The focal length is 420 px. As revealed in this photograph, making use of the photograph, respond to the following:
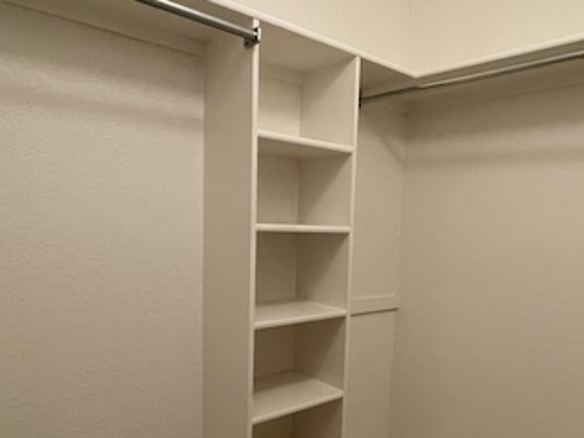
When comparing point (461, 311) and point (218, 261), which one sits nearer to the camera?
point (218, 261)

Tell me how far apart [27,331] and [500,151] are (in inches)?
72.6

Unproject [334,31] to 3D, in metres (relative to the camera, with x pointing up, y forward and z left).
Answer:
(0.75, 1.83, -0.20)

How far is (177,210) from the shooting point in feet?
5.10

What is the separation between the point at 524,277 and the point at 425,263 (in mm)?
495

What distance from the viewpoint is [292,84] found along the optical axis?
5.91ft

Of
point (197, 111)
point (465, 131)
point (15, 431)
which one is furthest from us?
point (465, 131)

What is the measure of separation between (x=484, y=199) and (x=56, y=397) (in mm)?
1771

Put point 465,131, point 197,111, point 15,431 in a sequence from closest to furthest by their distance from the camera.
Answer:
point 15,431
point 197,111
point 465,131

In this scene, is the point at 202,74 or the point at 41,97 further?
the point at 202,74

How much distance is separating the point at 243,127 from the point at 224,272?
0.47 meters

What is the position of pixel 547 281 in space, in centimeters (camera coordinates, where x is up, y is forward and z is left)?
(-26, 158, -105)

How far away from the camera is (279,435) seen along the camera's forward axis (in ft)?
5.78

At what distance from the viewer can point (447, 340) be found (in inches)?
76.0

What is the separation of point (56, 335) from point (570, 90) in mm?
1982

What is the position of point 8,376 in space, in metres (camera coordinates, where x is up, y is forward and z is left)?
(-0.46, 1.28, 0.79)

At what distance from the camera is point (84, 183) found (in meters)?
1.40

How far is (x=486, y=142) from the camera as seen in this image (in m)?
1.83

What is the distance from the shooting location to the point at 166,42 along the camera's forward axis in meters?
1.53

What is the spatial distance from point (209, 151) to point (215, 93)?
0.19 meters

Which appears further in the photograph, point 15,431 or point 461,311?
point 461,311

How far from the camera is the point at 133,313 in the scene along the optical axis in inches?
57.9

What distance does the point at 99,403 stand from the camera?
1404 mm
